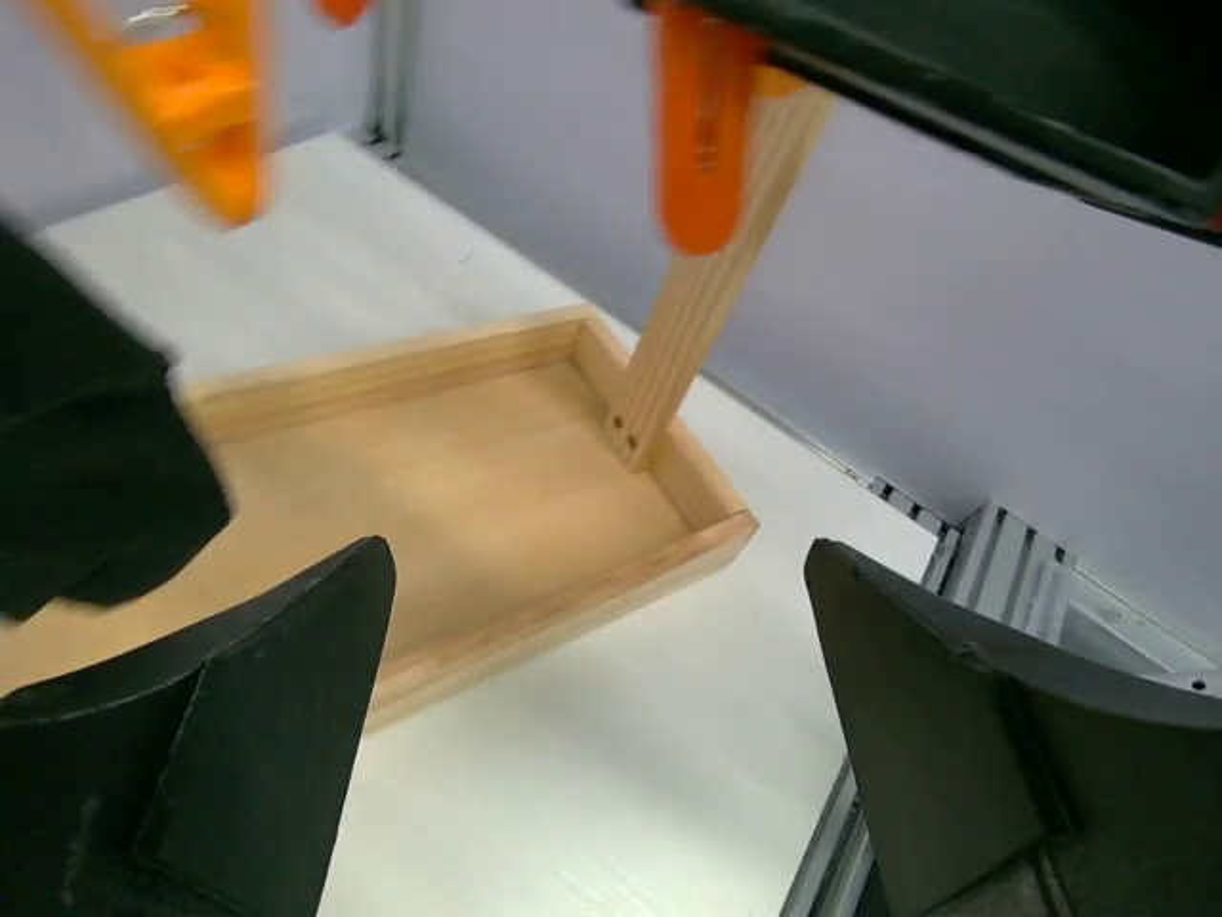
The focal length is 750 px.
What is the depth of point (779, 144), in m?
0.38
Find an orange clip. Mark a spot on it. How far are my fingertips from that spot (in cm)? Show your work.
Where the fingertips would meet: pixel (604, 562), depth ≈ 14.9 cm
Orange clip: pixel (707, 56), depth ≈ 10.4 cm
Ahead = object depth - fingertip depth = 10.4 - 14.9 = -4.5 cm
Right of the fingertips ≈ 1.5 cm
Down from the fingertips ≈ -7.7 cm
Straight-line distance = √(ahead² + right² + down²) = √((-4.5)² + 1.5² + (-7.7)²) = 9.0 cm
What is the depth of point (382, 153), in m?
0.80
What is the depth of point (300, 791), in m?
0.10
